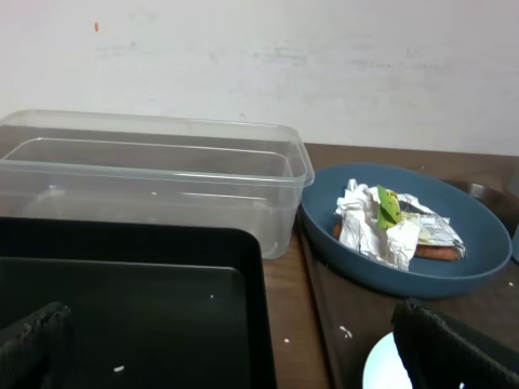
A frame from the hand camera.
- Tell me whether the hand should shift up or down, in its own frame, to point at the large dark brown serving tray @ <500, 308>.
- Down
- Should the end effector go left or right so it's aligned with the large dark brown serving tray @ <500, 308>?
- Right
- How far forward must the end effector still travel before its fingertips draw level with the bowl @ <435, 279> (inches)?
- ~6.0 inches
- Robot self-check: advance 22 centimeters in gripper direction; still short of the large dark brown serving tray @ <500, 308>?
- No
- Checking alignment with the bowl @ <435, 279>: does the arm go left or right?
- Right
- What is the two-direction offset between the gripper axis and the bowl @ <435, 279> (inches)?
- 6.5 inches to the right / 4.4 inches down
